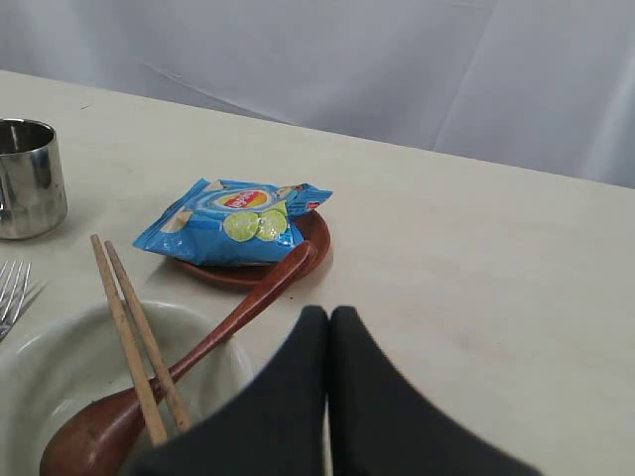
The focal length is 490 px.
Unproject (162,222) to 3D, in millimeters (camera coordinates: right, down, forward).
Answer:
(-121, 4, 386)

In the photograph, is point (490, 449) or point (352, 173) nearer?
point (490, 449)

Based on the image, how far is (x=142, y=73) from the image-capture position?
2.916ft

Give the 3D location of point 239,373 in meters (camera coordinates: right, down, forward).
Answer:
(-0.041, 0.083, 0.261)

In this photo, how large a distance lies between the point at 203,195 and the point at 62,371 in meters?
0.185

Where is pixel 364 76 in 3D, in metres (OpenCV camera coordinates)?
(0.082, -0.241, 0.837)

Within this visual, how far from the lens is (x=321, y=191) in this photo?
0.453 metres

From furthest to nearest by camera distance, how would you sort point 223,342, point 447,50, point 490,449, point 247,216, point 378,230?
point 447,50, point 378,230, point 247,216, point 223,342, point 490,449

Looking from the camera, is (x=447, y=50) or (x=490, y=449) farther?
(x=447, y=50)

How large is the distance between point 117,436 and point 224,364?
0.207 ft

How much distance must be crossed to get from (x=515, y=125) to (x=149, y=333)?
74.8cm

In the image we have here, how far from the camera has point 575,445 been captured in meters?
0.311

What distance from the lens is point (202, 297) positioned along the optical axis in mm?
367

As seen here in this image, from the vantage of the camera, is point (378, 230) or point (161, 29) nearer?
point (378, 230)

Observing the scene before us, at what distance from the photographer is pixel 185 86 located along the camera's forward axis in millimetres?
893

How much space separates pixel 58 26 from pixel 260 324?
770 millimetres

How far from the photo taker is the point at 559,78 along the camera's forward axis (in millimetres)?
789

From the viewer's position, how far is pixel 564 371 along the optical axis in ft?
1.188

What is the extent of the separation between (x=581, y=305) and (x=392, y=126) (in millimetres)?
506

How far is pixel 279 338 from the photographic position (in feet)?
1.143

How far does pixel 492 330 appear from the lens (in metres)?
0.388

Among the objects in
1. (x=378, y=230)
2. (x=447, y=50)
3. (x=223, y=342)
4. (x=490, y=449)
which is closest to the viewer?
(x=490, y=449)

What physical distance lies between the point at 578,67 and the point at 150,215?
693mm
